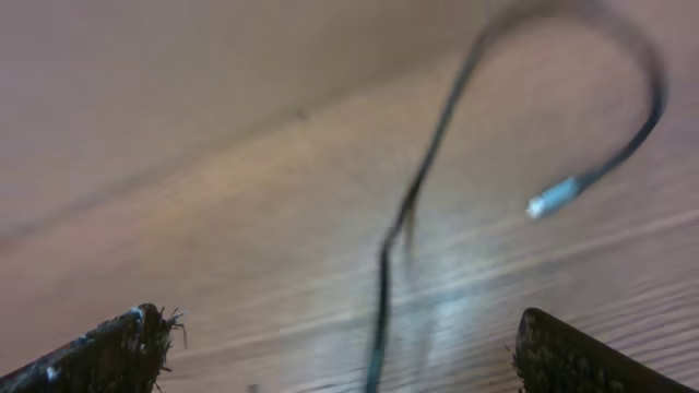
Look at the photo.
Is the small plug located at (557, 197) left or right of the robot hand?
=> right
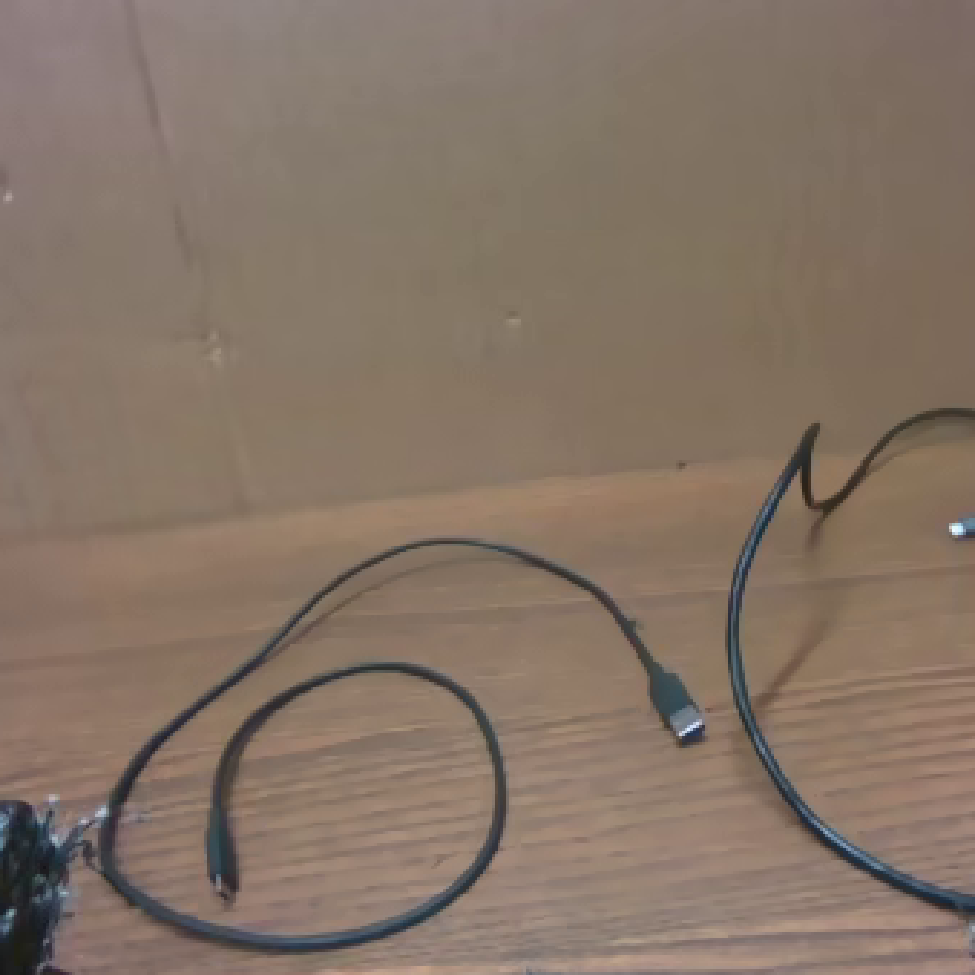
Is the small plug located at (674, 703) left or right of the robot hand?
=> right
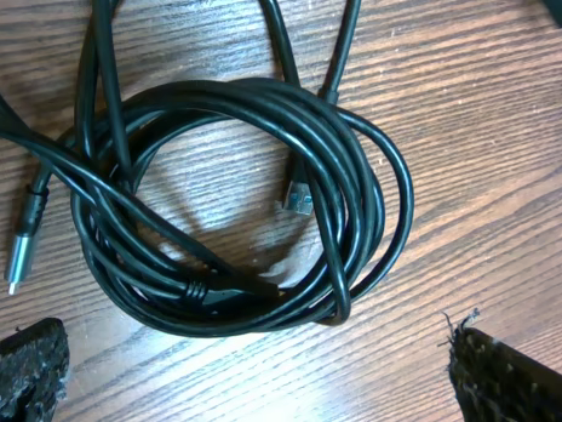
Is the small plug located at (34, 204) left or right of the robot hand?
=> left
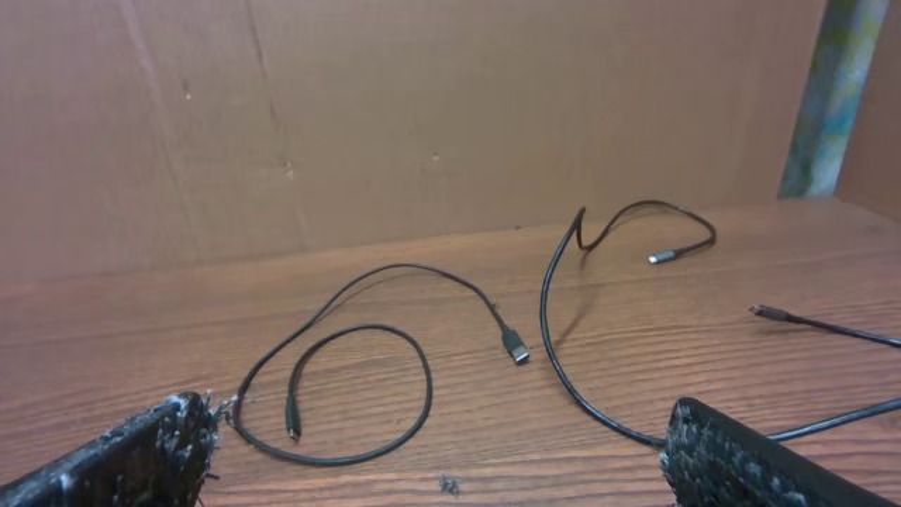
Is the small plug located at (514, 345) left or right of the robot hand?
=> right
